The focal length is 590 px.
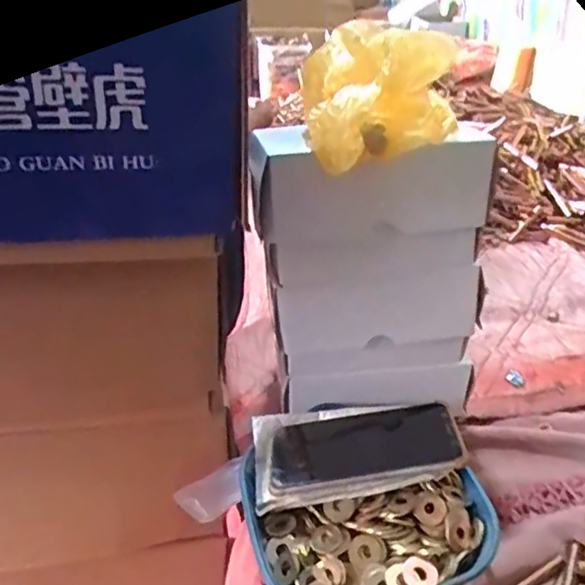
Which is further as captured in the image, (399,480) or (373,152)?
(399,480)

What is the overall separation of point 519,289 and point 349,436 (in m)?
0.410

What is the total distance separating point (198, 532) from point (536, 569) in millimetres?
322

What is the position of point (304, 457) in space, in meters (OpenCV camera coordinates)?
(0.012, 0.162, 0.577)

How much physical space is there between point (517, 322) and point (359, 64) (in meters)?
0.461

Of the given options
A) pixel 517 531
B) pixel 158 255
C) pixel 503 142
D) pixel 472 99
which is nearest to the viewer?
pixel 158 255

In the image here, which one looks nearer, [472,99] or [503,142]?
[503,142]

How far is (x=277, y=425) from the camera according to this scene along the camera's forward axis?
20.73 inches

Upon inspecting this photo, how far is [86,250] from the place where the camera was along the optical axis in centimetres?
37.4

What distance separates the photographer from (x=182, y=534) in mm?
595

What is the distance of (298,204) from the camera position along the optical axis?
43.2 cm

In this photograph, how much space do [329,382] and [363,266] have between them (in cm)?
13.1

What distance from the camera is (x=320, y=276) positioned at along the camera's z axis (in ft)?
1.547

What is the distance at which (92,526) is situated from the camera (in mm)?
550

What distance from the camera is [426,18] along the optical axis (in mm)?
2284

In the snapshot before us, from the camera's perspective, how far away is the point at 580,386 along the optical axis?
0.675 m

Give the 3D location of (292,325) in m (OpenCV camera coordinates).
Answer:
(0.000, 0.028, 0.506)

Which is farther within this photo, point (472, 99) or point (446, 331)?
point (472, 99)

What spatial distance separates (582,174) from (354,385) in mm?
782

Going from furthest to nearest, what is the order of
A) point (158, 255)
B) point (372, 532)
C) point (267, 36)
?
point (267, 36) → point (372, 532) → point (158, 255)

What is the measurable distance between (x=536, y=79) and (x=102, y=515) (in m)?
1.731

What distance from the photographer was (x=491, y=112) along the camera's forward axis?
1162 millimetres

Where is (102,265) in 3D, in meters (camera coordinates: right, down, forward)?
(-0.126, -0.018, 0.393)
